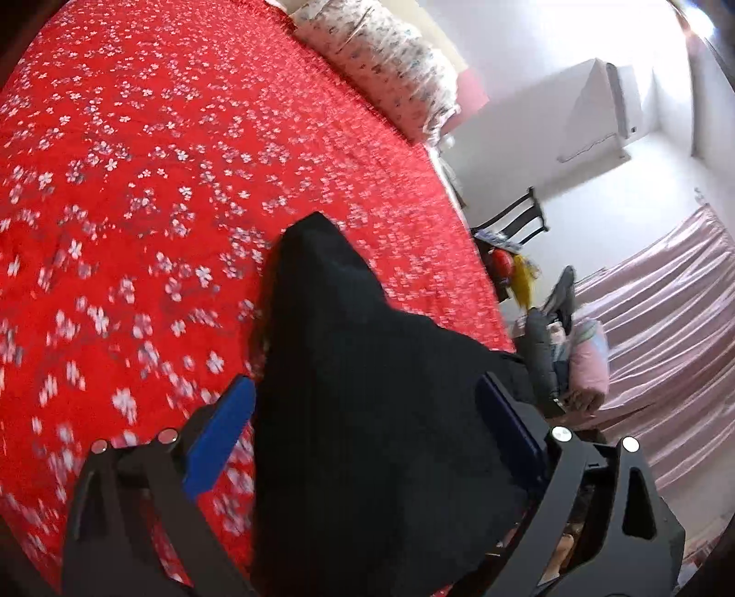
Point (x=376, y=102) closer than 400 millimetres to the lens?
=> nope
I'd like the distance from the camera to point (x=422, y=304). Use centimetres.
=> roughly 39.2 centimetres
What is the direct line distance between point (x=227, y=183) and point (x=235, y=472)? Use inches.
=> roughly 7.8 inches
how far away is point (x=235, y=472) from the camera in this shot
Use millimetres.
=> roughly 97 millimetres
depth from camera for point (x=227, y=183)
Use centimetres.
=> roughly 19.0 centimetres
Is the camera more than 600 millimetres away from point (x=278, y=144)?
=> nope
